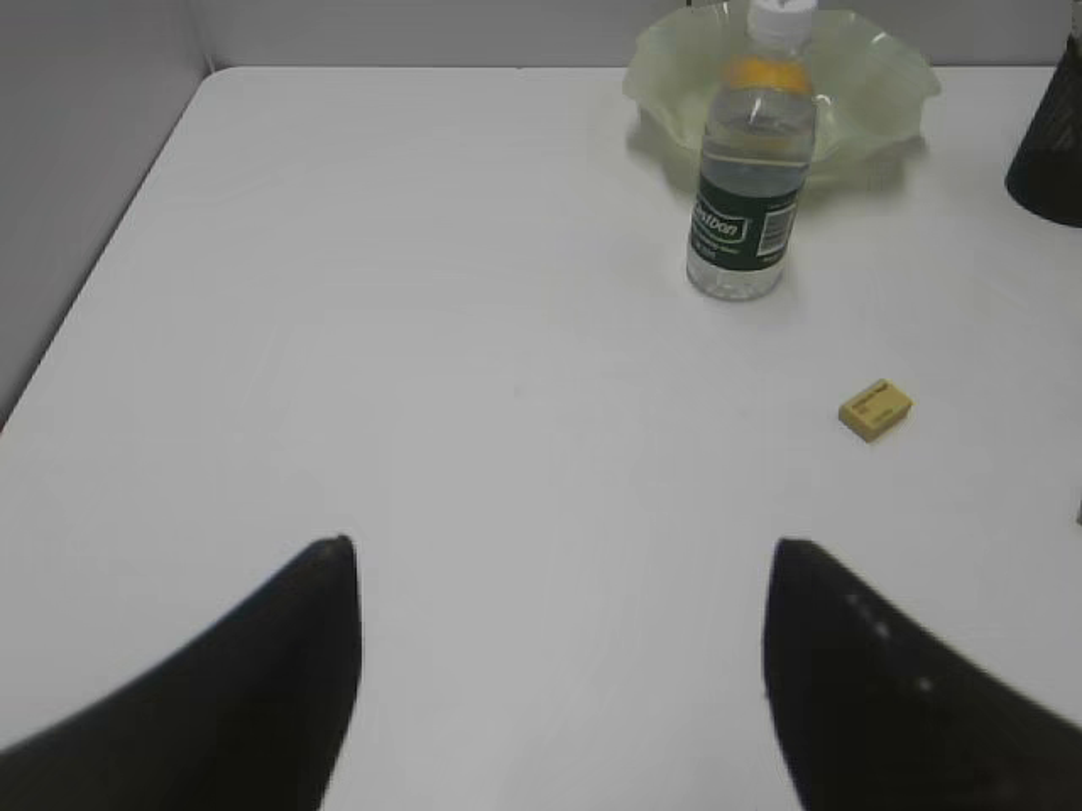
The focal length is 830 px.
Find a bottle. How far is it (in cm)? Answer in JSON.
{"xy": [761, 125], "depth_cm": 42.8}
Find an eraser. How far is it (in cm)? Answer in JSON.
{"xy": [881, 406], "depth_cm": 43.4}
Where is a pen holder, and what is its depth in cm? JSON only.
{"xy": [1045, 169], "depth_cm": 54.1}
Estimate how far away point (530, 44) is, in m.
0.679
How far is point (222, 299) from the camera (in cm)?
50.8
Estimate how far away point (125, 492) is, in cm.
41.4
